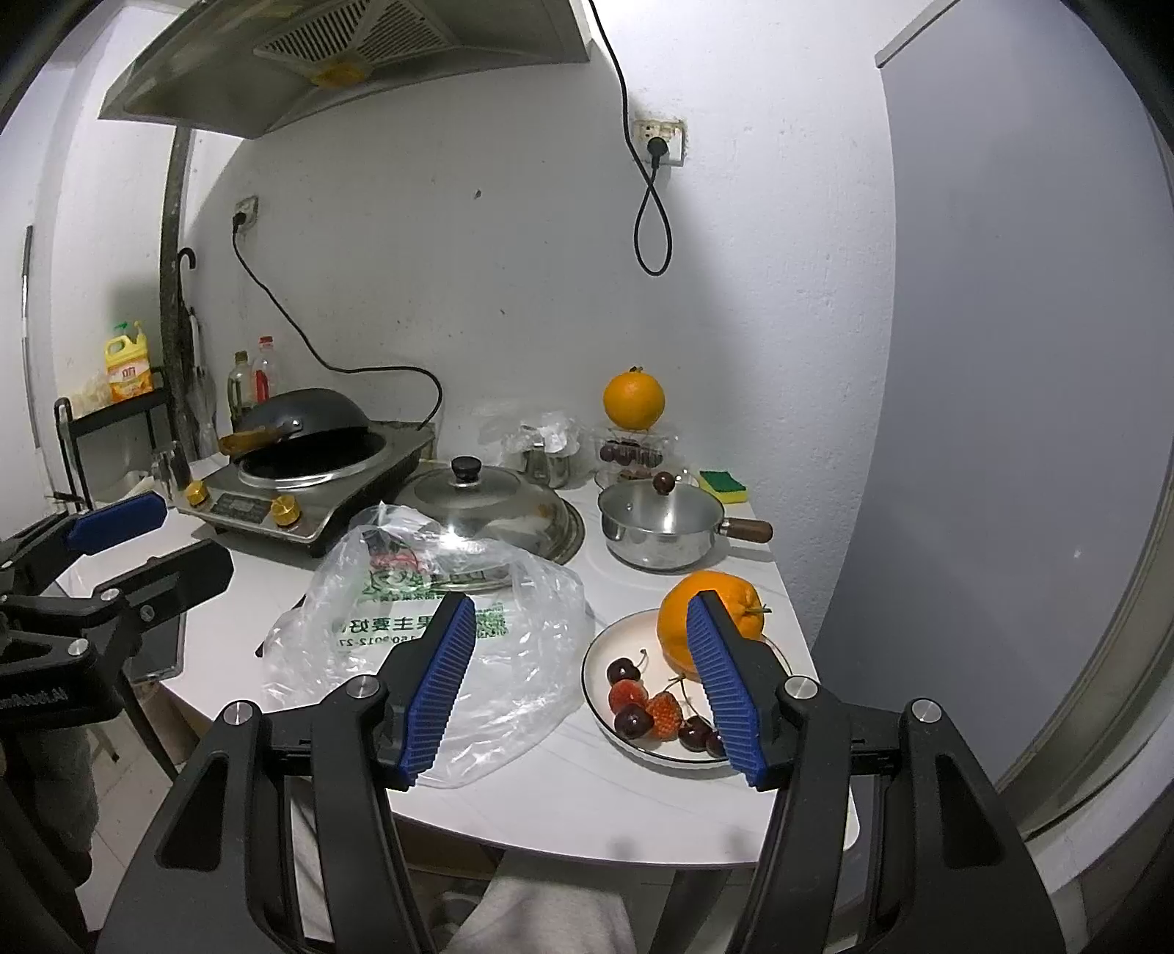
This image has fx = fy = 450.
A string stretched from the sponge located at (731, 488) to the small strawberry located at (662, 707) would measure 52.1 cm.
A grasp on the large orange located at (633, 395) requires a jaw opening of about 9.0 cm.
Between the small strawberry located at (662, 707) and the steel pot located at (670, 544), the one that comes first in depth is the small strawberry.
